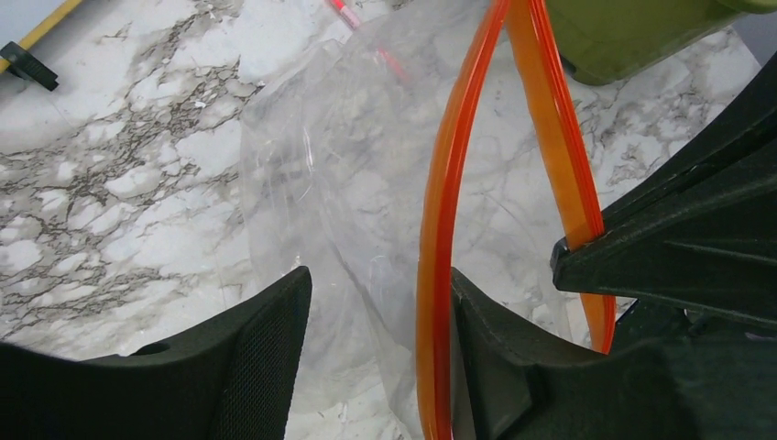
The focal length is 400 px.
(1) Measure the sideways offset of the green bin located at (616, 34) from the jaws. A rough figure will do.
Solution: right: 22 cm
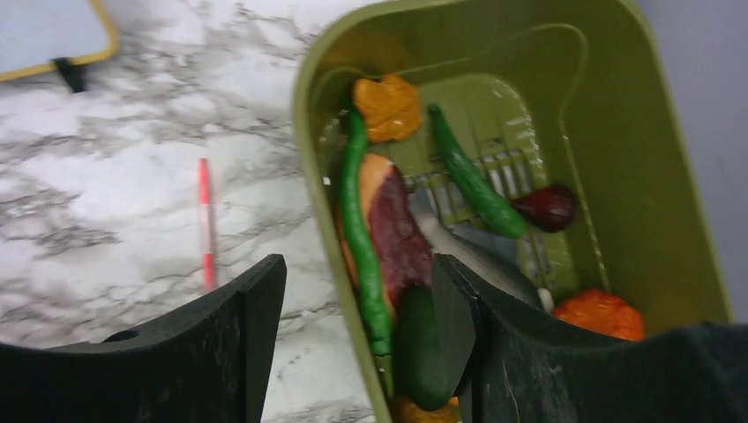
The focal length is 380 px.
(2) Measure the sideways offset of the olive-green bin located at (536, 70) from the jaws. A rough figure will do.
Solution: right: 17 cm
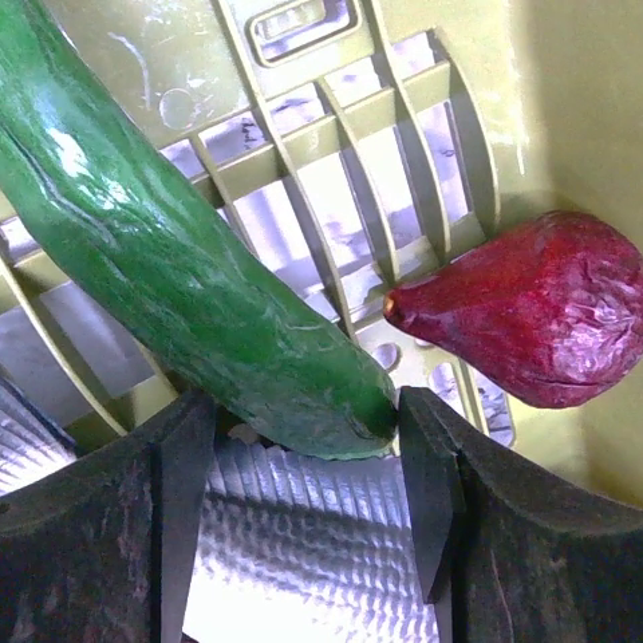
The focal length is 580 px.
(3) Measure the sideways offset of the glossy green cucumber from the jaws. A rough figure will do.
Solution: left: 3 cm
